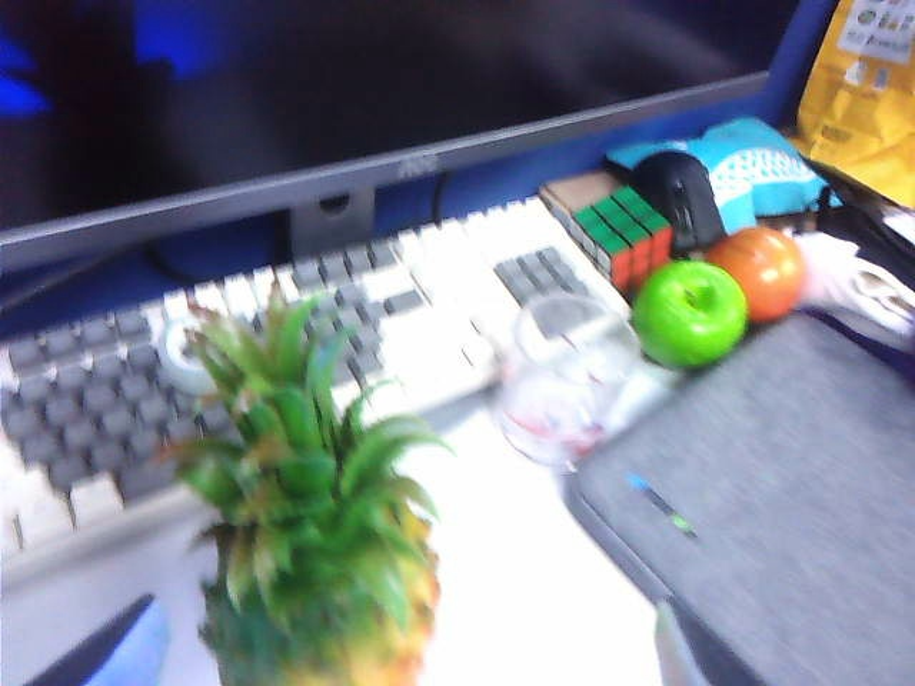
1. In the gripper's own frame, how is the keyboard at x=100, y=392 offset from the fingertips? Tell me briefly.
It's 20.1 cm left, 12.3 cm down and 24.3 cm forward.
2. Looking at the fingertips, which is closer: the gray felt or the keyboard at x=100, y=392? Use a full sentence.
Of the two candidates, the gray felt and the keyboard, the one nearest the TCP is the keyboard.
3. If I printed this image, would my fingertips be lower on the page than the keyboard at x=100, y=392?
Yes.
